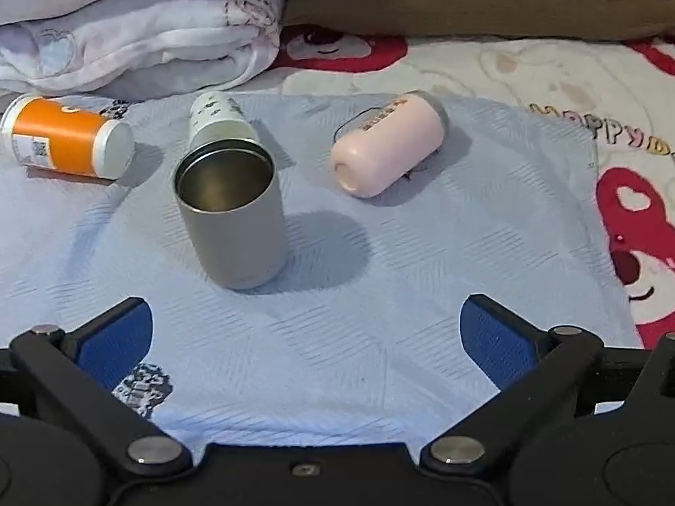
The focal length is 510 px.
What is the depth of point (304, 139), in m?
0.536
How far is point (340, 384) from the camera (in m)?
0.353
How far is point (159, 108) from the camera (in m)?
0.588
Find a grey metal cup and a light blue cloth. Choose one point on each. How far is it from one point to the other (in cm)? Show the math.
Grey metal cup: pixel (225, 182), depth ≈ 37.5 cm
Light blue cloth: pixel (347, 350), depth ≈ 37.2 cm
Difference in the image plane ≈ 15.5 cm
Depth difference = 37.5 − 37.2 = 0.3 cm
Distance = √(difference in the image plane² + depth difference²) = √(15.5² + 0.3²) = 15.5 cm
